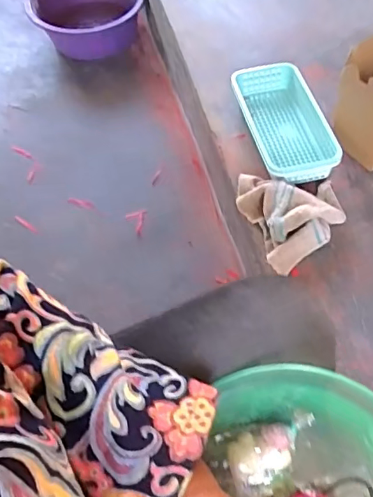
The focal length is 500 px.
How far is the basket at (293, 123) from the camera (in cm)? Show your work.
Edges: (262, 65), (313, 181)
True size ≈ 22.6 cm
Apparent size = √((313 − 262)² + (181 − 65)²) = 127 px
Depth = focal length × true size / apparent size = 500 × 22.6 / 127 = 89.0 cm
